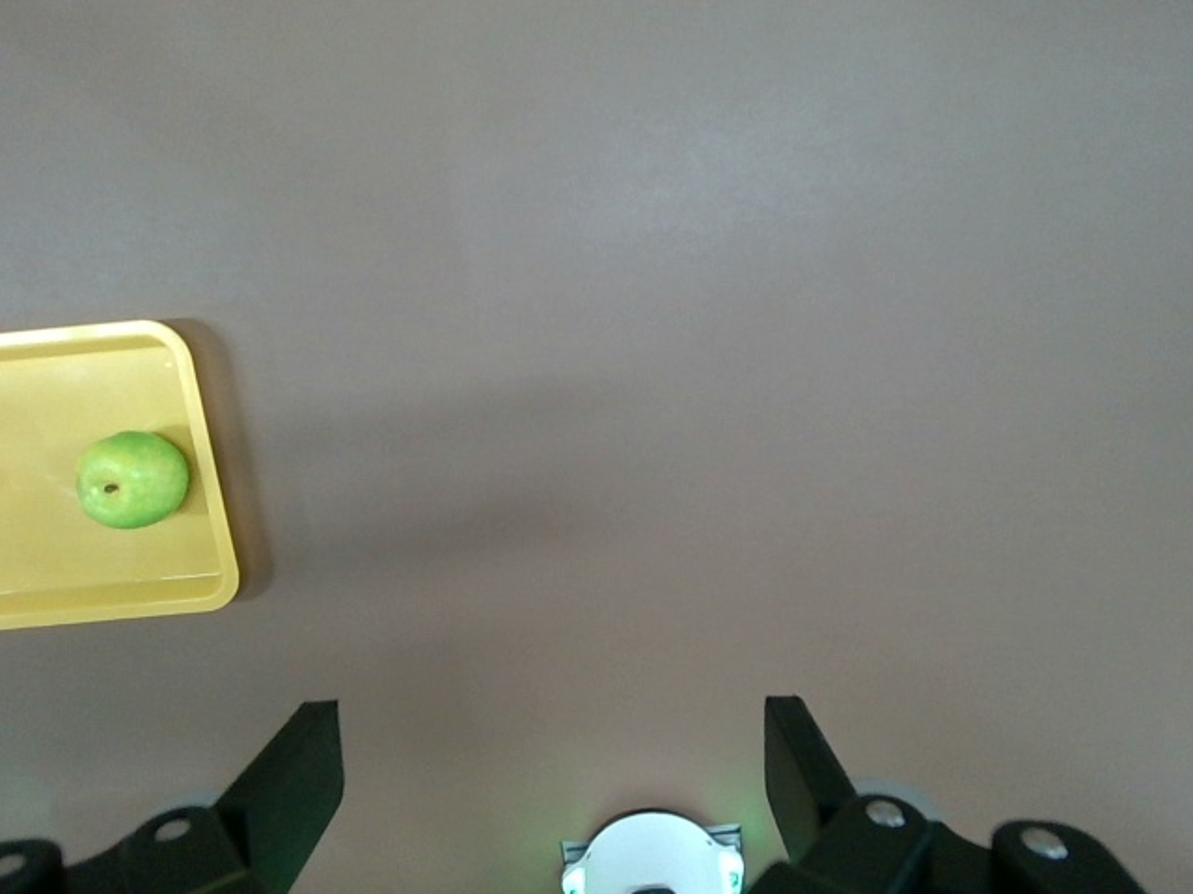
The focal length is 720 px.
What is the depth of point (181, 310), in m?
0.619
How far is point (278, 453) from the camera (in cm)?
64.8
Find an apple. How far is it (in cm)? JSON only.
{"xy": [135, 475], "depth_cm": 57.9}
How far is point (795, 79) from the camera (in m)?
0.575
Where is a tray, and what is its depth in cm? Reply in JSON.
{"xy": [77, 382], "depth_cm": 62.9}
